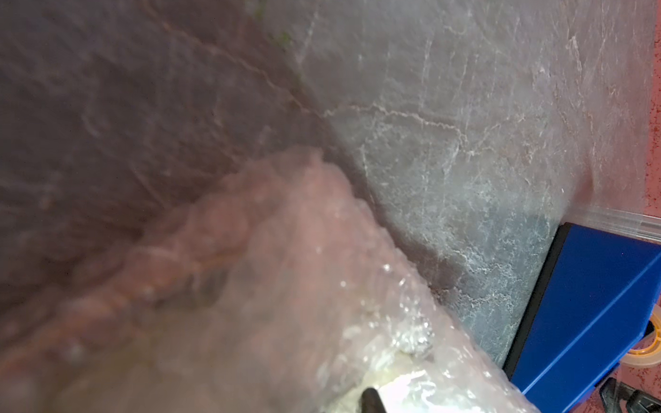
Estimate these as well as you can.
**Question:** distance from the point at (x=290, y=2) to the point at (x=537, y=334), in centimetres? Tell me briefly.
**Answer:** About 27.0 cm apart.

**Question:** Depth estimate for the point at (x=581, y=214), please. Give it in centimetres. Tell me briefly.
**Answer:** I'd say 29.4 cm.

**Question:** I want the one farther from the camera, the point at (x=378, y=134) or the point at (x=537, y=334). Tell me briefly.
**Answer:** It's the point at (x=537, y=334).

**Question:** Next, the distance between the point at (x=542, y=215) and the point at (x=581, y=214). Give it in centimetres. Tell me briefly.
**Answer:** About 11.0 cm.

**Question:** Need to know the nearer one: the point at (x=472, y=18) or the point at (x=576, y=359). Tell me briefly.
**Answer:** It's the point at (x=472, y=18).

**Question:** Depth of the point at (x=542, y=215) from the viewer, in centimetres? Tell me briefly.
**Answer:** About 22.4 cm.

**Question:** For this image, determine the depth of the point at (x=290, y=2). Give it in centimetres. Tell me briefly.
**Answer:** 7.6 cm from the camera.

**Question:** Estimate how far the point at (x=472, y=18) lies from the point at (x=378, y=134) in the physical scene. Give it in centimetres. Tell me briefly.
**Answer:** 6.1 cm

